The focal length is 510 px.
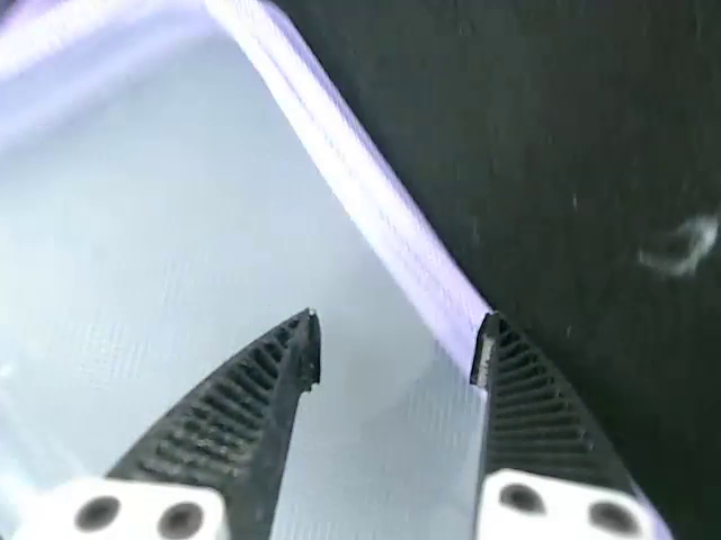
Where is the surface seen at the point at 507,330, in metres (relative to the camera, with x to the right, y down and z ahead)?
(0.037, 0.016, 0.122)

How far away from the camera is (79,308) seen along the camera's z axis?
0.488 ft

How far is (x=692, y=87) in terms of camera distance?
136 mm

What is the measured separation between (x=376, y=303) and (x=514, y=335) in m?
0.039

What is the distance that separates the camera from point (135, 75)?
0.149 metres

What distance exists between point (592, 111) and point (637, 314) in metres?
0.055

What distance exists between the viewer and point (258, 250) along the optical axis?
0.146 m

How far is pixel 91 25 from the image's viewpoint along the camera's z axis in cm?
14.6

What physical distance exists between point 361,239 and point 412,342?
0.107 feet

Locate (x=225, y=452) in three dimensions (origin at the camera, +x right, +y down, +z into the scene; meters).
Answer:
(-0.022, 0.033, 0.089)

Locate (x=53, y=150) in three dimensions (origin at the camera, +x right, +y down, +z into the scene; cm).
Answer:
(-8.7, -3.3, 15.0)

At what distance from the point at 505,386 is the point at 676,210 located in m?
0.074

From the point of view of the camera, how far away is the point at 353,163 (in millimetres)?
141

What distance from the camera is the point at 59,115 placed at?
0.490ft

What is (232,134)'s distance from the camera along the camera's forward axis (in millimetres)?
146

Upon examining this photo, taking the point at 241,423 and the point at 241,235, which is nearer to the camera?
the point at 241,423

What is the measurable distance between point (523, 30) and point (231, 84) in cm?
8.2

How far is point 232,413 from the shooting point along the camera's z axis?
98mm

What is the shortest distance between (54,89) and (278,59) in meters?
0.067

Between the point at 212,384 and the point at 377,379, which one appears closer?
the point at 212,384

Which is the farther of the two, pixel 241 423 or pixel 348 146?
pixel 348 146
